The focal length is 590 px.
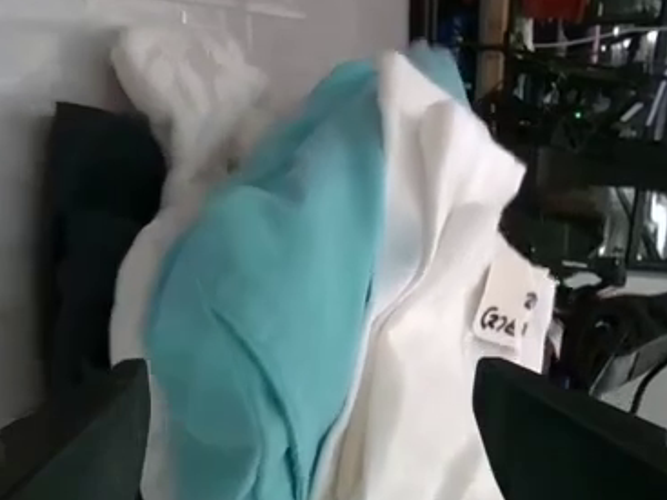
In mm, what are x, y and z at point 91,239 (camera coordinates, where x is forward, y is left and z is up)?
(198, 85, 4)

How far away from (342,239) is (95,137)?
0.101 m

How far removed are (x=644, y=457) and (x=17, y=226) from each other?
0.607 feet

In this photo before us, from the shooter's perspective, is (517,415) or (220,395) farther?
(220,395)

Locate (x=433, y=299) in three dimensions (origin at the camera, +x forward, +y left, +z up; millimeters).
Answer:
(228, -37, -19)

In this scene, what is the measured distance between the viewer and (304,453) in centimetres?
16.8

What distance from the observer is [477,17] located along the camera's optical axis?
2.182 m

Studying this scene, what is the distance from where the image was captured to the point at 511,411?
9.5 cm

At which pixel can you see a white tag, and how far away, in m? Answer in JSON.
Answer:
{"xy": [507, 304], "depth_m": 0.280}

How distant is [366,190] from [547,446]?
0.393 feet

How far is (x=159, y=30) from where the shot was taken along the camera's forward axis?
0.246m

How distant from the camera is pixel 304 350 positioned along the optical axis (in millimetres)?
168

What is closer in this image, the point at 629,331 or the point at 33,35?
the point at 33,35

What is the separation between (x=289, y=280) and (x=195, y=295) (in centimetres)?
2.7

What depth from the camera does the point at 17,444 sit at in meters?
0.066

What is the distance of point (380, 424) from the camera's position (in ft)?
0.652

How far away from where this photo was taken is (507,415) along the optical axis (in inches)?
3.80

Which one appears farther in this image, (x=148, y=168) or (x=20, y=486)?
(x=148, y=168)
